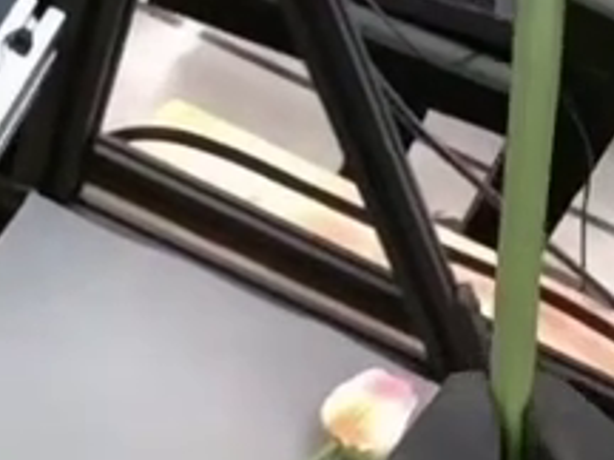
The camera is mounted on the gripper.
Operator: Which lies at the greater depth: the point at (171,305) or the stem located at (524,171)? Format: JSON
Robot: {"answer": "point at (171,305)"}
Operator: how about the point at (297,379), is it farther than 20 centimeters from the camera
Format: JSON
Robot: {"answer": true}
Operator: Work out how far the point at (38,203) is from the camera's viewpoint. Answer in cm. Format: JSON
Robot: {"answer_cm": 43.3}
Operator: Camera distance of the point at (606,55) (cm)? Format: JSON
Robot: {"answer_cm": 67.5}
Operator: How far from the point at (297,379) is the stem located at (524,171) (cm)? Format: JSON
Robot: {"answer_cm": 32.6}
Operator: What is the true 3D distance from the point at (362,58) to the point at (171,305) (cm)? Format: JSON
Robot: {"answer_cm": 14.0}
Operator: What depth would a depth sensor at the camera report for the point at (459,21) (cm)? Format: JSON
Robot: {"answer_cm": 65.7}
